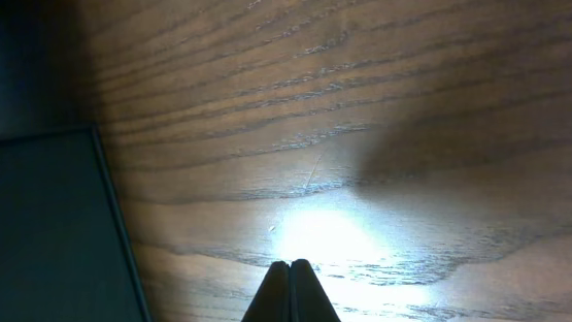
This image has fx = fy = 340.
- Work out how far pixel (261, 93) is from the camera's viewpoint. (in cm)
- 12.2 centimeters
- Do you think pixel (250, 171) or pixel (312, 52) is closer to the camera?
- pixel (312, 52)
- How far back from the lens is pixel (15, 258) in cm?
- 13.0 centimeters
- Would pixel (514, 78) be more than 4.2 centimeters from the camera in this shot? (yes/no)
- yes
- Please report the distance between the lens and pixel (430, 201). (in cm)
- 10.5 centimeters
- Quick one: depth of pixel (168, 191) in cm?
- 15.6 centimeters
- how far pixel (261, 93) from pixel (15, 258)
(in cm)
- 11.6 centimeters
